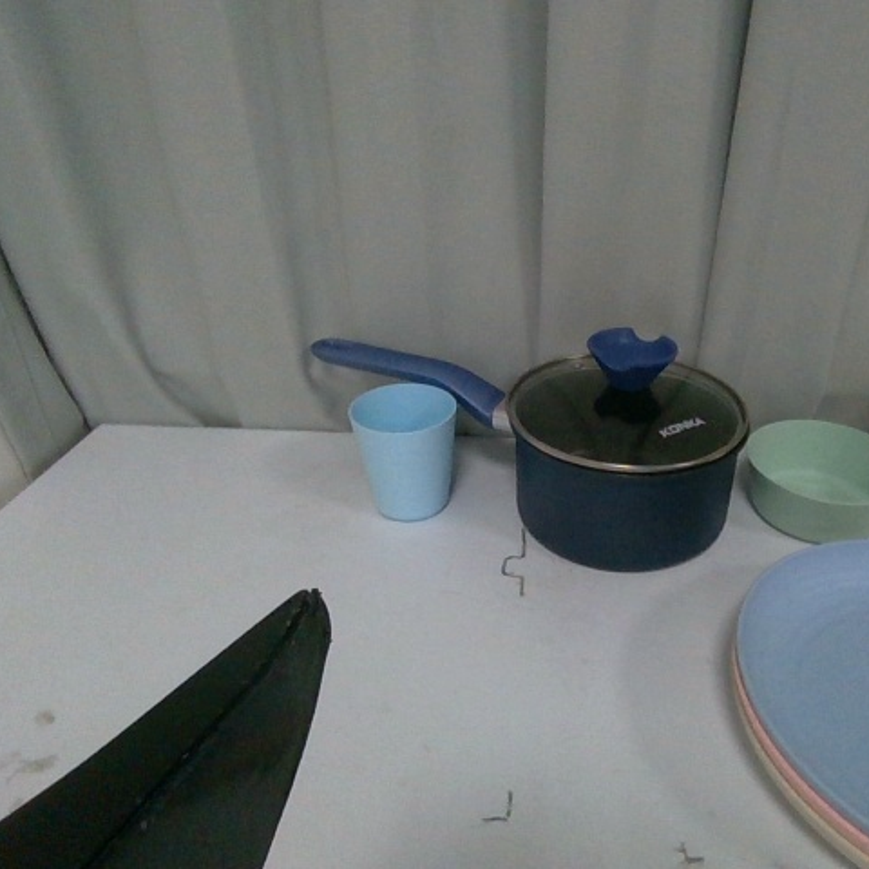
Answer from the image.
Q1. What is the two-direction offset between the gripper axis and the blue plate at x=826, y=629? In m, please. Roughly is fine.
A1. right 0.17 meters, then down 0.25 meters

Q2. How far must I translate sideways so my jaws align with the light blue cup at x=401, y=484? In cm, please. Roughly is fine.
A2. left 11 centimeters

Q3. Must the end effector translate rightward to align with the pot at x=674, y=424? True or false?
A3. true

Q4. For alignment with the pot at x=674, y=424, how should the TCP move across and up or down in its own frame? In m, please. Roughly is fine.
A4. right 0.08 meters, then down 0.16 meters

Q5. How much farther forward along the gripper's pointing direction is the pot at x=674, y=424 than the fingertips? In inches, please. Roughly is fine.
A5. approx. 14 inches

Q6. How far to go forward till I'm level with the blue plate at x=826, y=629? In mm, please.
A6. approx. 248 millimeters

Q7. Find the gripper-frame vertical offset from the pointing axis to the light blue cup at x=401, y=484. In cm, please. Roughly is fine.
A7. down 22 centimeters

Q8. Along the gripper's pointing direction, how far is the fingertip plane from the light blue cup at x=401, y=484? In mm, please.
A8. approx. 360 millimeters

